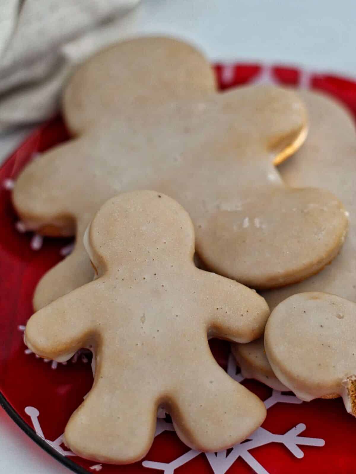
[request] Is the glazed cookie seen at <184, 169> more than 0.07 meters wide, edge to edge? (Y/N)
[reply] Y.
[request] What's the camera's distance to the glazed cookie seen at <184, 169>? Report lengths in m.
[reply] 0.305 meters.
